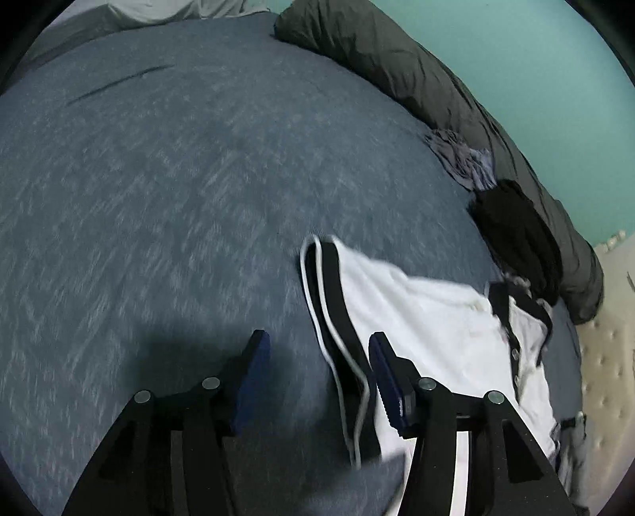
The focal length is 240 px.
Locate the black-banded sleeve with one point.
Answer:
[330,302]

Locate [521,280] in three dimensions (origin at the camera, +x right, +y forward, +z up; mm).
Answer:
(385, 343, -23)

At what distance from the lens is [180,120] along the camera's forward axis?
6.87 inches

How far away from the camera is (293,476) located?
10.0cm

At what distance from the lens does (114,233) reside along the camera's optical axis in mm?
110

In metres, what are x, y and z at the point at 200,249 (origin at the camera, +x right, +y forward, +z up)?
(-0.072, 0.137, 0.011)

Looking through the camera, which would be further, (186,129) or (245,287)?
(186,129)

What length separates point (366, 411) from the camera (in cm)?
12.6

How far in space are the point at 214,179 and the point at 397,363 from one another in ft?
0.560

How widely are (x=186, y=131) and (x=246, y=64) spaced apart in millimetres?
249

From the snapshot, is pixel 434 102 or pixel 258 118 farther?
pixel 434 102

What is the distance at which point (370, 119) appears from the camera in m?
0.371

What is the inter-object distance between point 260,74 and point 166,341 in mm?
392

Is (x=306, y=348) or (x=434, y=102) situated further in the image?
(x=434, y=102)

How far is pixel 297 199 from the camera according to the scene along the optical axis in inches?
7.74

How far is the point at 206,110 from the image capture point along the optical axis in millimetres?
198

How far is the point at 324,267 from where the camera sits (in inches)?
6.23

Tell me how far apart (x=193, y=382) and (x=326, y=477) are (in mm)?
96

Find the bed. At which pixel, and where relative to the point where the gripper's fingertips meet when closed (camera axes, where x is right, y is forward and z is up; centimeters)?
(159, 199), offset (-10.8, 0.5, 8.2)
